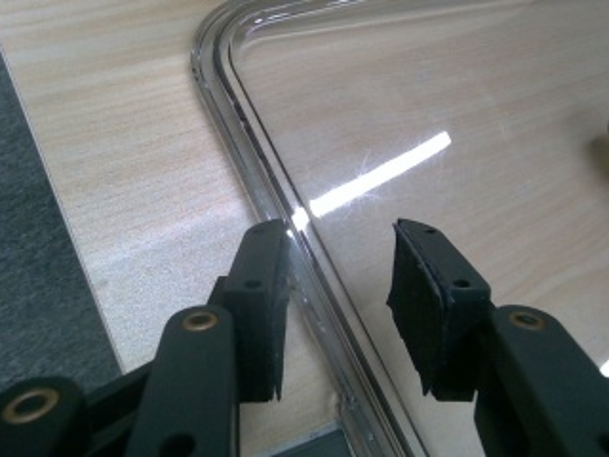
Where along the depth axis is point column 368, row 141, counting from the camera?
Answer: about 13.6cm
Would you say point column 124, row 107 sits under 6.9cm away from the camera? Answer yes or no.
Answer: no
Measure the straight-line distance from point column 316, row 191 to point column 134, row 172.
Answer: about 5.1cm
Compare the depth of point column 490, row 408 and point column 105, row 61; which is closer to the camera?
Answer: point column 490, row 408
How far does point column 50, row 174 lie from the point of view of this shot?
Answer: about 10.5cm
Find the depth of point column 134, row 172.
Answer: about 11.0cm
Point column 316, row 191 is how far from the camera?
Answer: about 12.4cm
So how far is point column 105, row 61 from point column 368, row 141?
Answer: about 8.3cm
